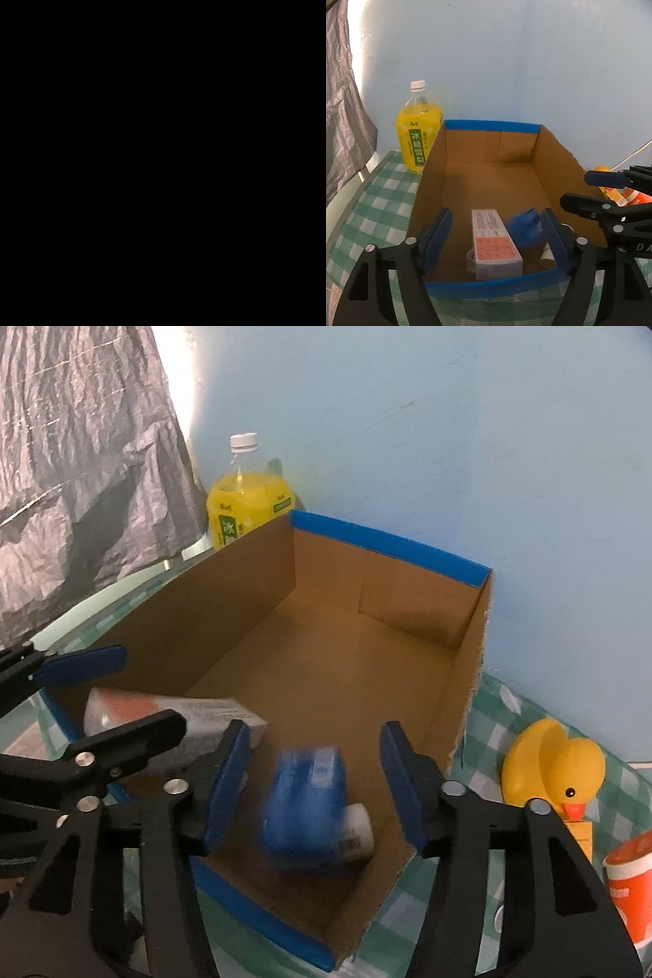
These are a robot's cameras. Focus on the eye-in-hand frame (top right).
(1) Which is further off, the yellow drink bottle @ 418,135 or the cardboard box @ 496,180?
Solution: The cardboard box.
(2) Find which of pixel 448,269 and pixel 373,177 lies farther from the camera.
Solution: Pixel 373,177.
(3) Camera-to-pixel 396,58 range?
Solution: Approx. 26.2 centimetres.
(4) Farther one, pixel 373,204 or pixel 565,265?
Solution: Pixel 373,204.
